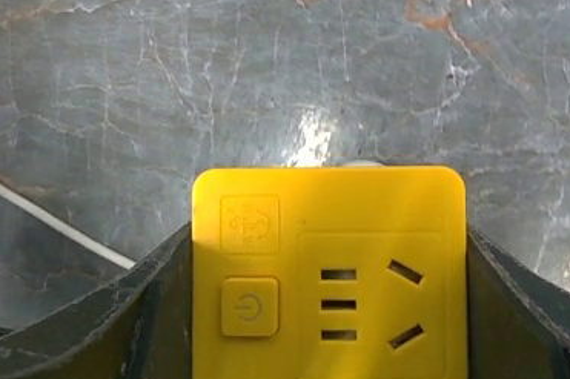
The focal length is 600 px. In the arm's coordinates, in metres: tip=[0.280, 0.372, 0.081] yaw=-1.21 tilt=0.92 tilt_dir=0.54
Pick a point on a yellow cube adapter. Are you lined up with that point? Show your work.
Yellow cube adapter: pixel (331, 267)
Where the gripper would land if lowered straight down: (331, 241)
Gap right in the image ≈ 0.005 m
Gap up in the image ≈ -0.003 m
Image right, in the arm's axes = (cos(yaw), sin(yaw)) = (cos(-1.21), sin(-1.21)) = (0.353, -0.936)
Image up, in the arm's axes = (-sin(yaw), cos(yaw)) = (0.936, 0.353)
Move = gap right × image right + gap up × image up = 0.005 × (0.353, -0.936) + (-0.003) × (0.936, 0.353) = (-0.001, -0.006) m
Target = tip + move = (0.280, 0.372) + (-0.001, -0.006) = (0.279, 0.366) m
Length of the move = √((-0.001)² + (-0.006)²) = 0.006 m
Lined up (within 0.02 m)? 0.006 < 0.02, so yes
